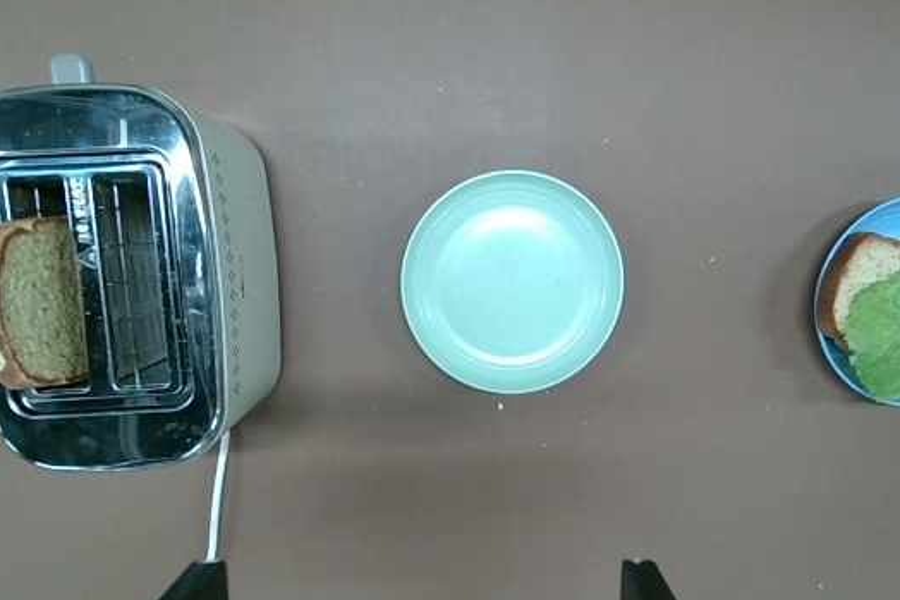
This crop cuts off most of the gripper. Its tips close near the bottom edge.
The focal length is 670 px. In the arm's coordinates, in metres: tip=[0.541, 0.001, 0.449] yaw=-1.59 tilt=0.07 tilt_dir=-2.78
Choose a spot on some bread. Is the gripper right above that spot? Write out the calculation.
Bread: pixel (23, 267)
Going straight down, the gripper lands at: (445, 314)
Offset right in the image ~ -0.248 m
Offset up in the image ~ 0.063 m
Image right, in the arm's axes = (cos(yaw), sin(yaw)) = (cos(-1.59), sin(-1.59)) = (-0.019, -1.000)
Image up, in the arm's axes = (-sin(yaw), cos(yaw)) = (1.000, -0.019)
Move = offset right * image right + offset up * image up = -0.248 * (-0.019, -1.000) + 0.063 * (1.000, -0.019) = (0.068, 0.247) m
Target = tip + move = (0.541, 0.001) + (0.068, 0.247) = (0.609, 0.248) m
Length of the move = sqrt(0.068**2 + 0.247**2) = 0.256 m
Lined up (within 0.02 m)? 0.256 >= 0.02, so no
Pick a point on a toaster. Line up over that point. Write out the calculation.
Toaster: pixel (160, 189)
Going straight down, the gripper lands at: (445, 314)
Offset right in the image ~ -0.173 m
Offset up in the image ~ 0.108 m
Image right, in the arm's axes = (cos(yaw), sin(yaw)) = (cos(-1.59), sin(-1.59)) = (-0.019, -1.000)
Image up, in the arm's axes = (-sin(yaw), cos(yaw)) = (1.000, -0.019)
Move = offset right * image right + offset up * image up = -0.173 * (-0.019, -1.000) + 0.108 * (1.000, -0.019) = (0.111, 0.171) m
Target = tip + move = (0.541, 0.001) + (0.111, 0.171) = (0.652, 0.172) m
Length of the move = sqrt(0.111**2 + 0.171**2) = 0.204 m
Lined up already (within 0.02 m)? 0.204 >= 0.02, so no
